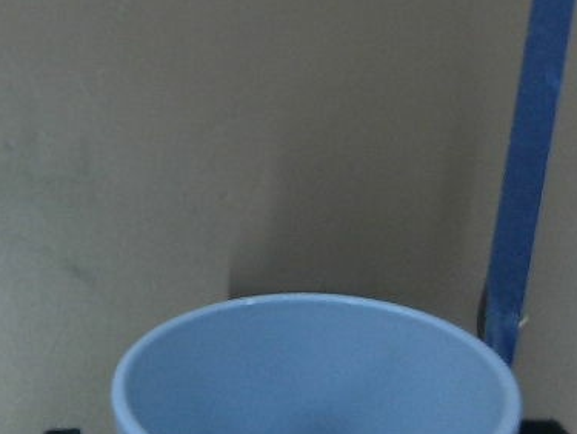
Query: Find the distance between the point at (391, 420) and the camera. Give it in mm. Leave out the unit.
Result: 178
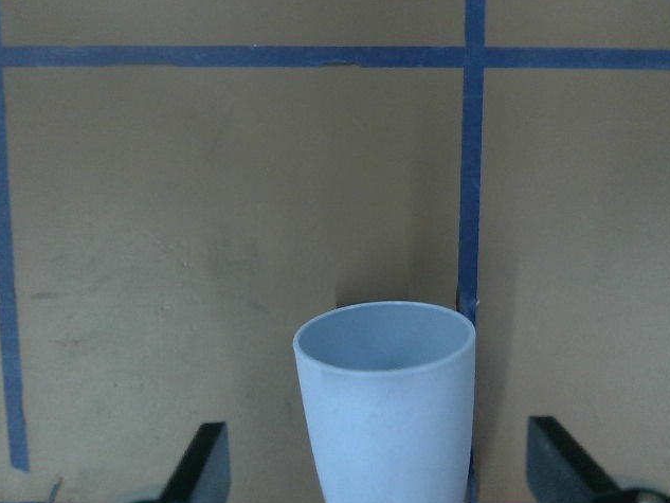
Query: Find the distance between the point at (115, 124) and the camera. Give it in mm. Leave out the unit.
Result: 241
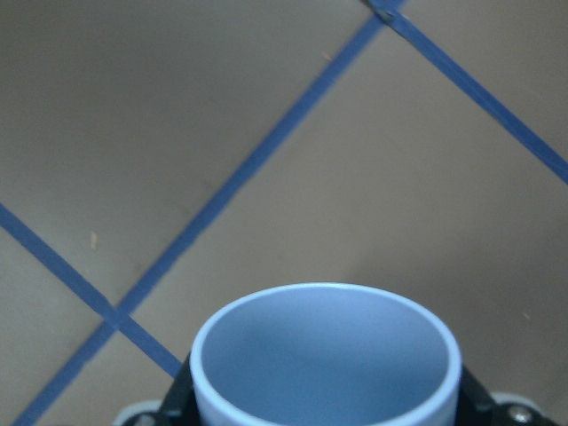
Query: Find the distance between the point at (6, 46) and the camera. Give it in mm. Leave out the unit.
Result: 241
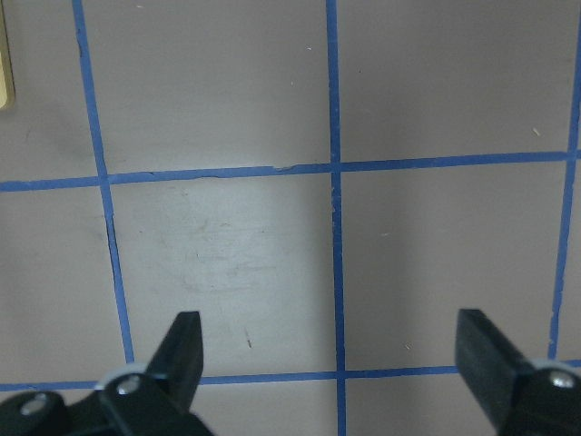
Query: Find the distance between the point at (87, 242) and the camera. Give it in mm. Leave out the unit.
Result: 446
